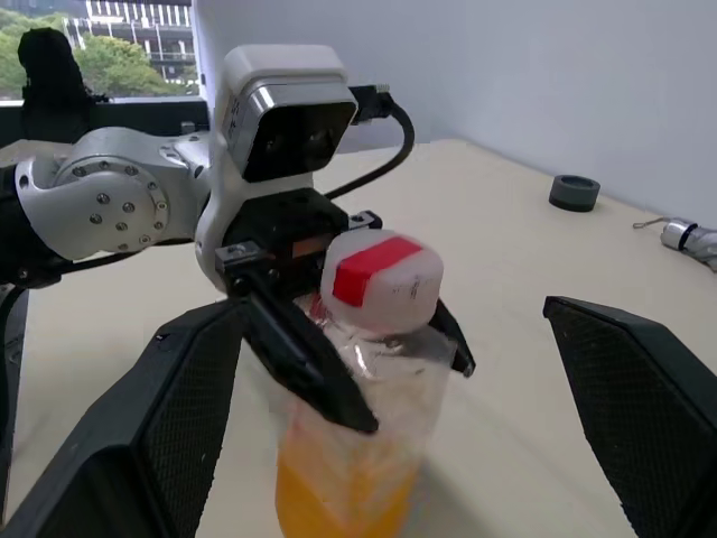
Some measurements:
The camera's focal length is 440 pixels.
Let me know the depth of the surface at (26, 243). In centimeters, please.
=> It's 21.7 centimeters away.
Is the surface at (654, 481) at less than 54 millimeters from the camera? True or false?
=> false
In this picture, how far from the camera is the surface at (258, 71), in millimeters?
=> Approximately 148 millimeters.
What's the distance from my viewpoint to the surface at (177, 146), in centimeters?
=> Approximately 24.0 centimeters.
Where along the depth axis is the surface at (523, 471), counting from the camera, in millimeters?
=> Approximately 251 millimeters.
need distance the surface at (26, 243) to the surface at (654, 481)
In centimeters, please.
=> Approximately 25.9 centimeters.
